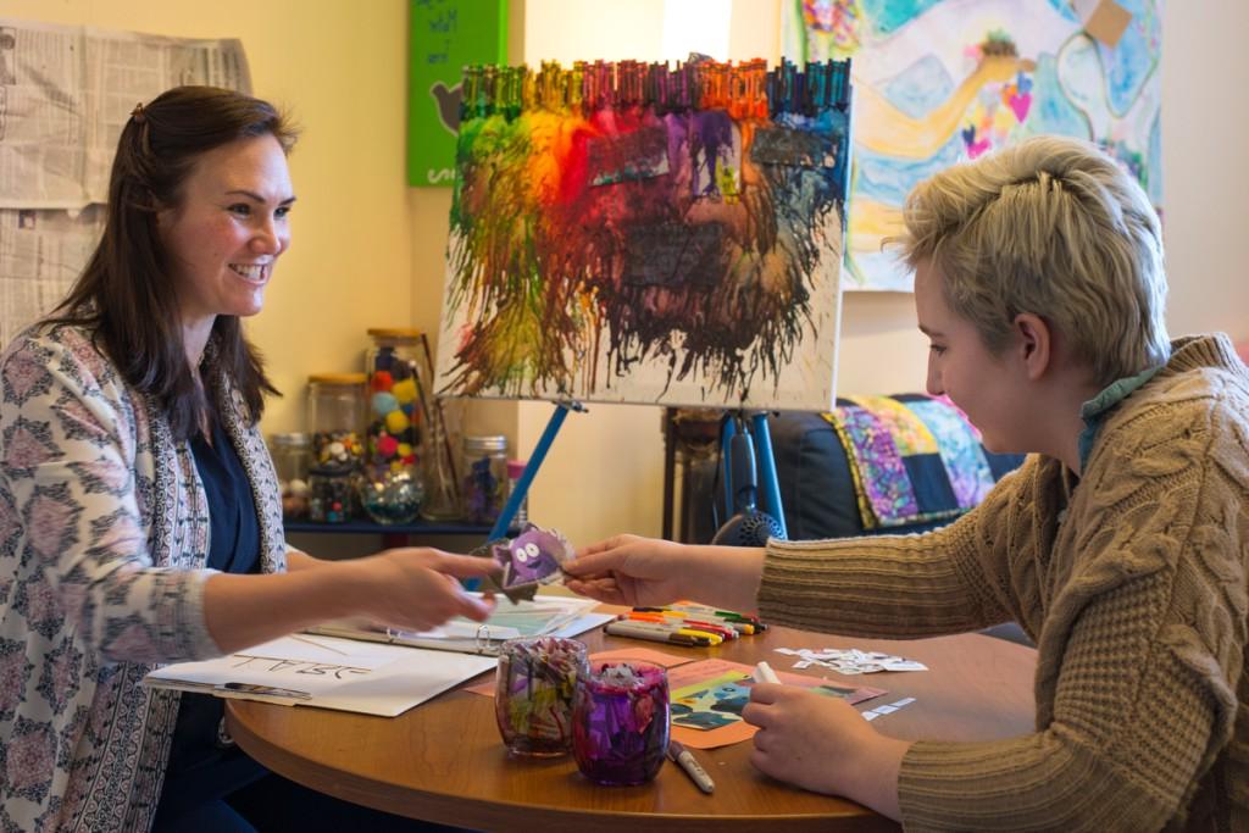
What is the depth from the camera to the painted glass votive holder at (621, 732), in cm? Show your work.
Opposite edges: (621, 662), (621, 786)
True size across the line of sight ≈ 11.2 cm
Apparent size = 786 - 662 = 124 px
Focal length ≈ 1300 px
Depth = focal length × true size / apparent size = 1300 × 11.2 / 124 = 117.4 cm
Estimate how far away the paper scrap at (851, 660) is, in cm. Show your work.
Opposite edges: (792, 662), (927, 666)
True size across the line of sight ≈ 16.7 cm
Apparent size = √((927 - 792)² + (666 - 662)²) = 135 px
Depth = focal length × true size / apparent size = 1300 × 16.7 / 135 = 160.8 cm
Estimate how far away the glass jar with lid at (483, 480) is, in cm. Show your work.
Opposite edges: (487, 435), (490, 525)
True size across the line of sight ≈ 22.3 cm
Apparent size = √((490 - 487)² + (525 - 435)²) = 90 px
Depth = focal length × true size / apparent size = 1300 × 22.3 / 90 = 322.1 cm
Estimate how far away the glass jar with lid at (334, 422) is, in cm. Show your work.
Opposite edges: (337, 373), (337, 471)
True size across the line of sight ≈ 24.7 cm
Apparent size = 471 - 373 = 98 px
Depth = focal length × true size / apparent size = 1300 × 24.7 / 98 = 327.7 cm
